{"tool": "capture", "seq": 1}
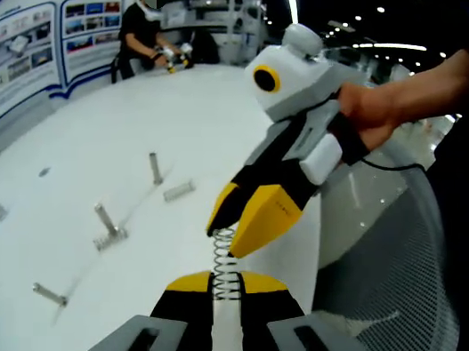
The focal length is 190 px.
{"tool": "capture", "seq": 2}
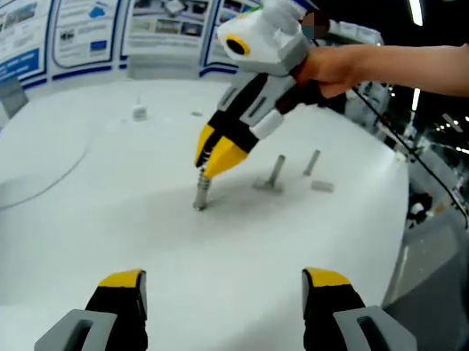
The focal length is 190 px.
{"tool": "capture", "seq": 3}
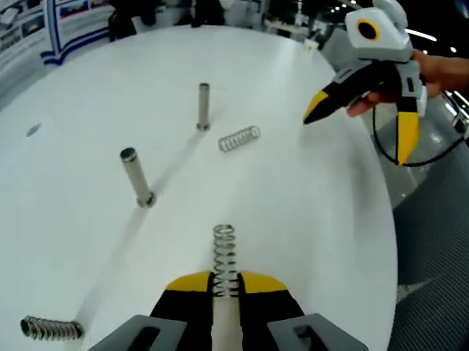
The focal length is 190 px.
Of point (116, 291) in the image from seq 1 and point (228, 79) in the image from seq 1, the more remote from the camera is point (228, 79) in the image from seq 1.
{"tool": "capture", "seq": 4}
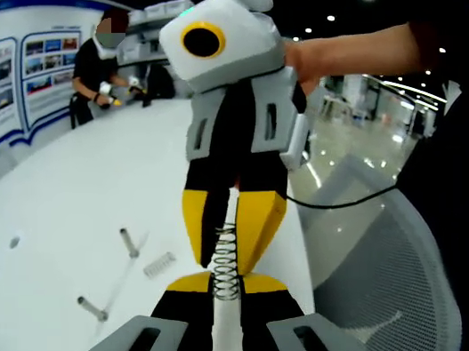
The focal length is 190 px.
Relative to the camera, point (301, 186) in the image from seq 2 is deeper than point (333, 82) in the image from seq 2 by 162 millimeters.
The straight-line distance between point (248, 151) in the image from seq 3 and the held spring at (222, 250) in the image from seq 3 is 115 millimeters.
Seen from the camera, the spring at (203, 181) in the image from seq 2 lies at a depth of 211 millimeters.
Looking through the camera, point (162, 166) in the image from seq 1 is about 338 millimeters away.
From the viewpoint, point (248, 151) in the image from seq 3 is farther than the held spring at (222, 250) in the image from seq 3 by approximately 76 millimeters.
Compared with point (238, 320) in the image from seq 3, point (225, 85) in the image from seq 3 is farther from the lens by 220 millimeters.
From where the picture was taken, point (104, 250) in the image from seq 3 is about 116 millimeters away.
